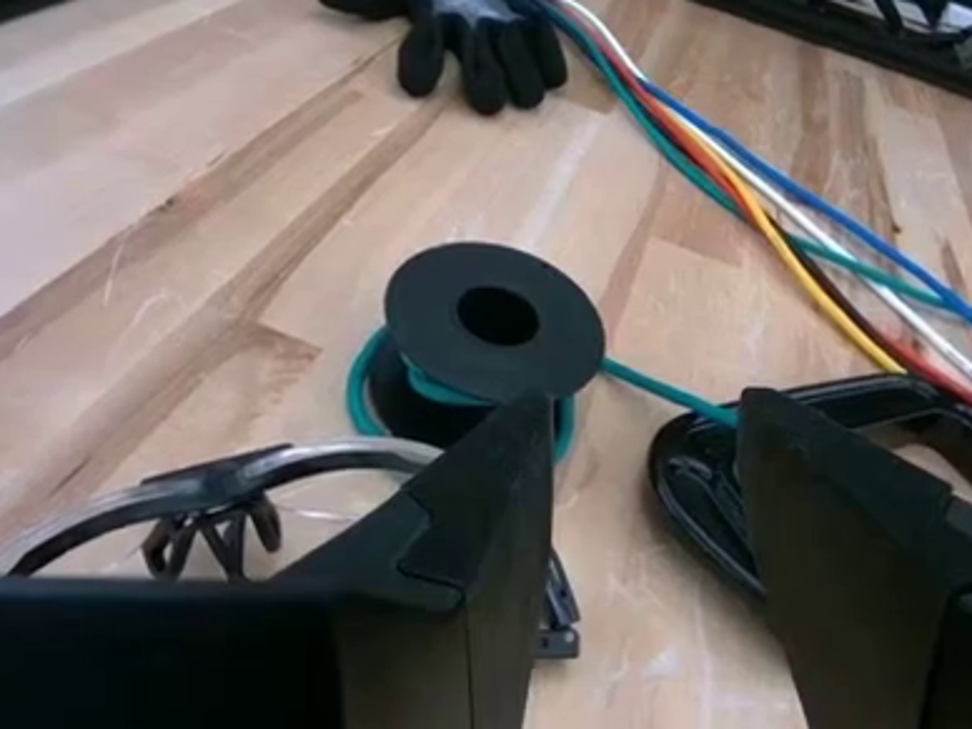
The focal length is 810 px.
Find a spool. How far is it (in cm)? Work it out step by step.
Pixel: (514, 324)
Endpoints: (382, 329), (593, 371)
Span in the image = sqrt((593 - 382)**2 + (371 - 329)**2) = 215 px
Actual span ~ 6.3 cm
Depth = focal length * actual span / span in the image = 810 * 6.3 / 215 = 23.7 cm
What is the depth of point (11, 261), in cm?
26.2
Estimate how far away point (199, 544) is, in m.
0.204
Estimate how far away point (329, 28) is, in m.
0.463
